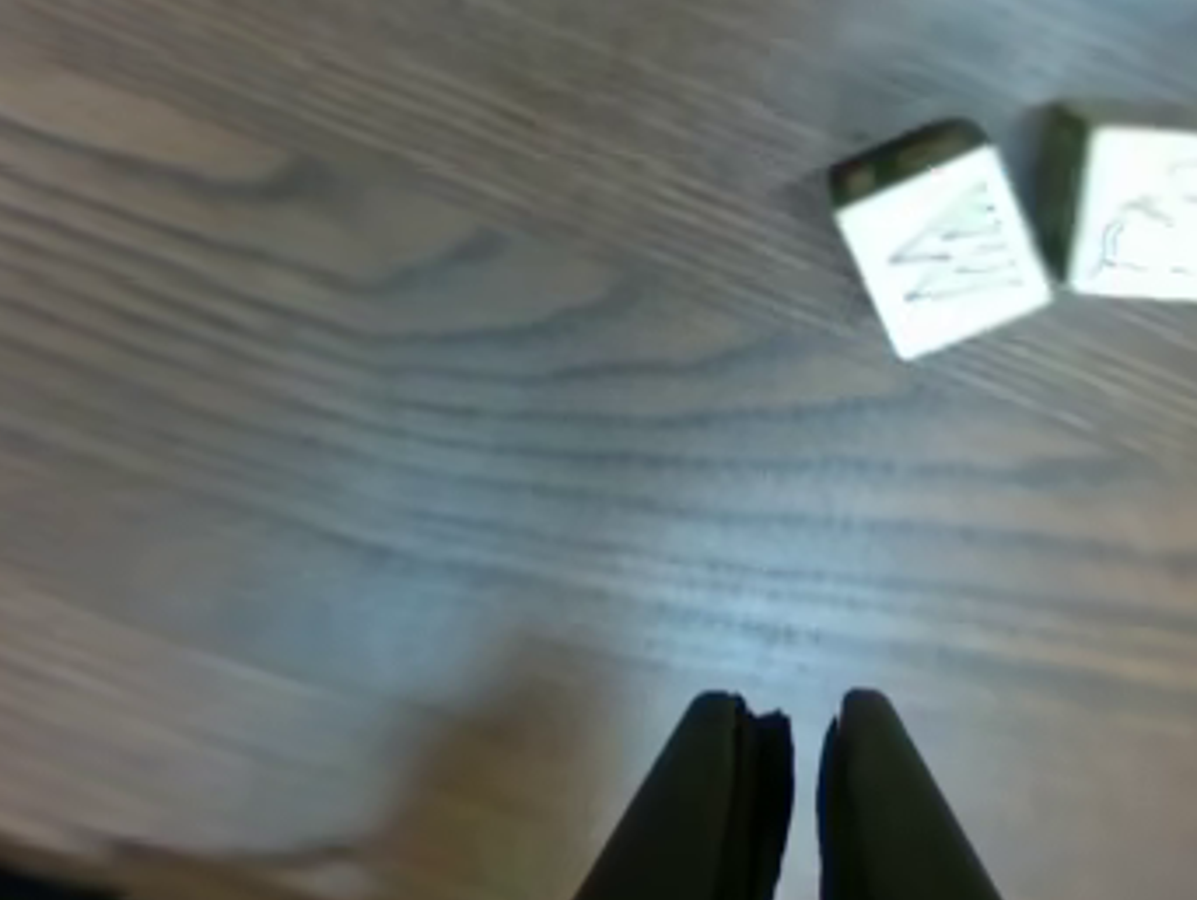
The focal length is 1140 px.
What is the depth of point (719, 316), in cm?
23.3
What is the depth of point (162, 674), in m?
0.264
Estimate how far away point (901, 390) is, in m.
0.238
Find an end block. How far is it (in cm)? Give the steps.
Location: (946, 246)
Edges: (856, 269), (1018, 203)
Size in the image = √((1018 − 856)² + (269 − 203)²) = 175 px
Real size ≈ 3.0 cm
Depth = focal length × real size / size in the image = 1140 × 3.0 / 175 = 19.5 cm
